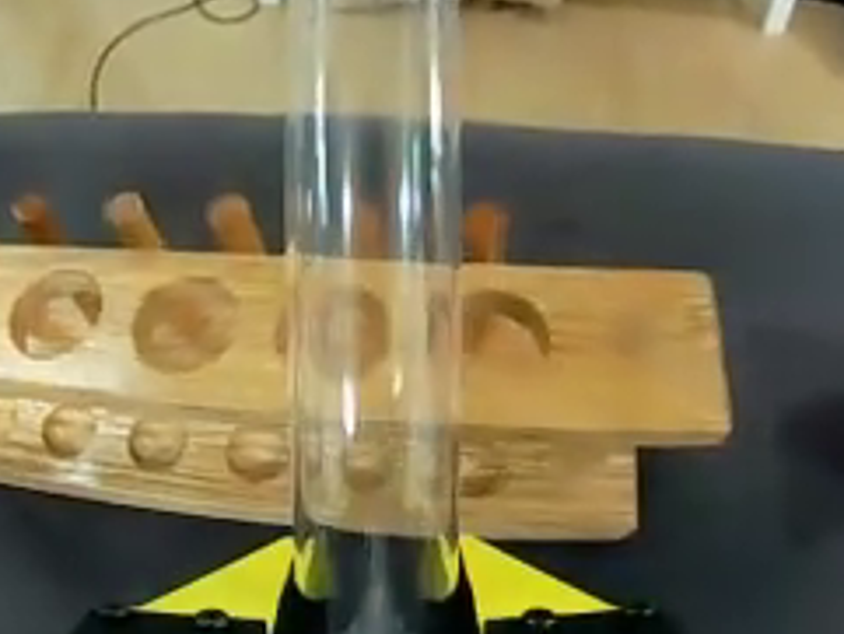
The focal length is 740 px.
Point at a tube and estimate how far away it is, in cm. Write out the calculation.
Position in the image: (369, 215)
Endpoints: (291, 405), (456, 403)
Size in the image = √((456 - 291)² + (405 - 403)²) = 165 px
Physical size ≈ 2.1 cm
Distance = focal length × physical size / size in the image = 740 × 2.1 / 165 = 9.4 cm
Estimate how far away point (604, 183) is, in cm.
26.6
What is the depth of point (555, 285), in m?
0.14
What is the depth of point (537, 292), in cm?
14.1
